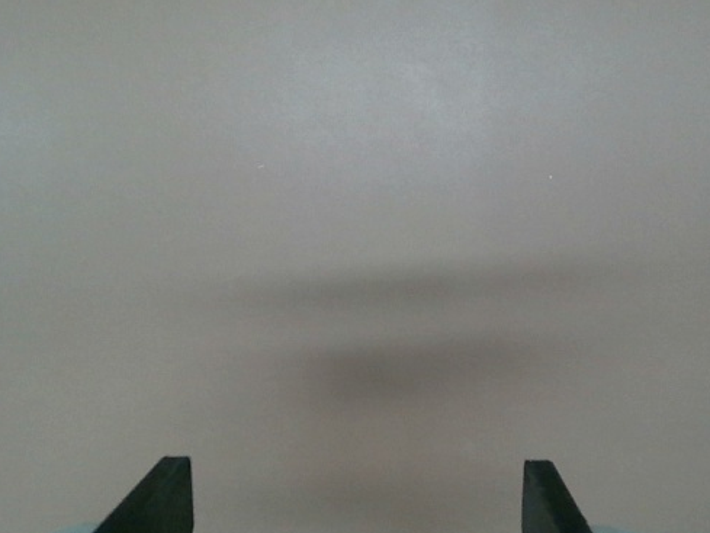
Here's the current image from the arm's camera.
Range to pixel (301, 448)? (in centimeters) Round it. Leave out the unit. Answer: 59
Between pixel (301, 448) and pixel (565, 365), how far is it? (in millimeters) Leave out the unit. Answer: 281
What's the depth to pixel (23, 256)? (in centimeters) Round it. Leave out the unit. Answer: 58
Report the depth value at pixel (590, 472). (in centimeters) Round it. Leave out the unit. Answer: 56
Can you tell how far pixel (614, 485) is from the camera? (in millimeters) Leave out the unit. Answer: 559
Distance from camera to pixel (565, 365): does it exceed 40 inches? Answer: nope
